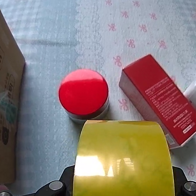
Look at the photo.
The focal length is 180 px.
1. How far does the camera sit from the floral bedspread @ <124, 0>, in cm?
28.6 cm
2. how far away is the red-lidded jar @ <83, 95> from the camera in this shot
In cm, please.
18.3 cm
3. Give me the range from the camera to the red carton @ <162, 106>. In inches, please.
7.0 in
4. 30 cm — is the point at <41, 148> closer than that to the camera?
Yes
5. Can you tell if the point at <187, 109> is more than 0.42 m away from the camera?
No
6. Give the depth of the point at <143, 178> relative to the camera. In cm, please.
6.8 cm
